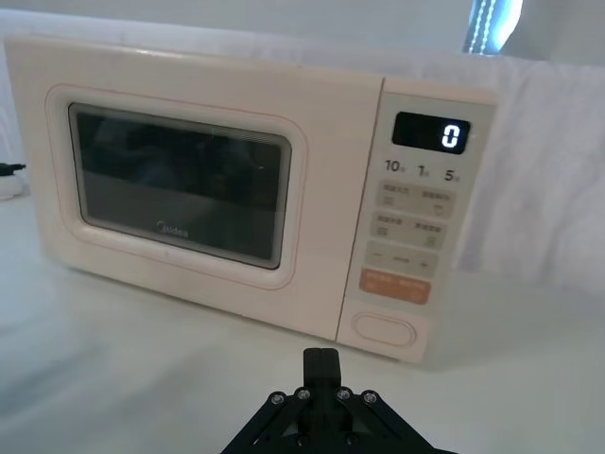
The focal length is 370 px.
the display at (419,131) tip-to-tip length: 5.2 cm
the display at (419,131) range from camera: 27.1 cm
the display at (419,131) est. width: 2.3 cm
